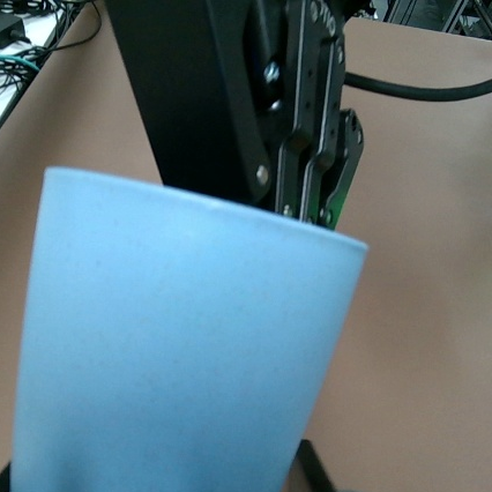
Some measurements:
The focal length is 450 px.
How far is the light-blue cup at column 185, row 317 from the tool's pointing line, up or down, in the wrist camera image? -> up by 6.3 cm
